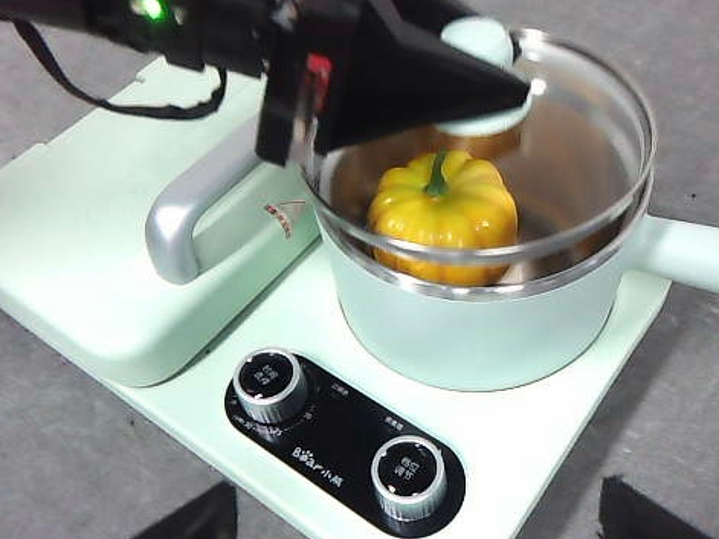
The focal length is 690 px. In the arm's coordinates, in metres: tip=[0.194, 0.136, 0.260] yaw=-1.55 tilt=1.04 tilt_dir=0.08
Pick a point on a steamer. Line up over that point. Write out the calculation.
Steamer: at (480, 342)
Spot straight below the gripper: below the picture
Offset right in the picture: about 0.016 m
Offset up in the picture: about 0.138 m
Picture right, in the arm's axes = (cos(yaw), sin(yaw)) = (cos(-1.55), sin(-1.55)) = (0.021, -1.000)
Picture up, in the arm's axes = (-sin(yaw), cos(yaw)) = (1.000, 0.021)
Move = offset right * picture right + offset up * picture up = 0.016 * (0.021, -1.000) + 0.138 * (1.000, 0.021) = (0.138, -0.013) m
Target = tip + move = (0.194, 0.136) + (0.138, -0.013) = (0.332, 0.123) m
Distance to move = sqrt(0.138^2 + (-0.013)^2) = 0.139 m
Lined up already (within 0.02 m)? 0.139 >= 0.02, so no
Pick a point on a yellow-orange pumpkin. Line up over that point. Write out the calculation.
Yellow-orange pumpkin: at (444, 213)
Spot straight below the gripper: below the picture
Offset right in the picture: about 0.002 m
Offset up in the picture: about 0.212 m
Picture right, in the arm's axes = (cos(yaw), sin(yaw)) = (cos(-1.55), sin(-1.55)) = (0.021, -1.000)
Picture up, in the arm's axes = (-sin(yaw), cos(yaw)) = (1.000, 0.021)
Move = offset right * picture right + offset up * picture up = 0.002 * (0.021, -1.000) + 0.212 * (1.000, 0.021) = (0.212, 0.002) m
Target = tip + move = (0.194, 0.136) + (0.212, 0.002) = (0.406, 0.138) m
Distance to move = sqrt(0.212^2 + 0.002^2) = 0.212 m
Lined up already (within 0.02 m)? 0.212 >= 0.02, so no
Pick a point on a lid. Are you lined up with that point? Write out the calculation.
Lid: at (586, 112)
Spot straight below the gripper: below the picture
Offset right in the picture: about 0.073 m
Offset up in the picture: about 0.239 m
Picture right, in the arm's axes = (cos(yaw), sin(yaw)) = (cos(-1.55), sin(-1.55)) = (0.021, -1.000)
Picture up, in the arm's axes = (-sin(yaw), cos(yaw)) = (1.000, 0.021)
Move = offset right * picture right + offset up * picture up = 0.073 * (0.021, -1.000) + 0.239 * (1.000, 0.021) = (0.241, -0.068) m
Target = tip + move = (0.194, 0.136) + (0.241, -0.068) = (0.435, 0.068) m
Distance to move = sqrt(0.241^2 + (-0.068)^2) = 0.250 m
Lined up (within 0.02 m)? 0.250 >= 0.02, so no
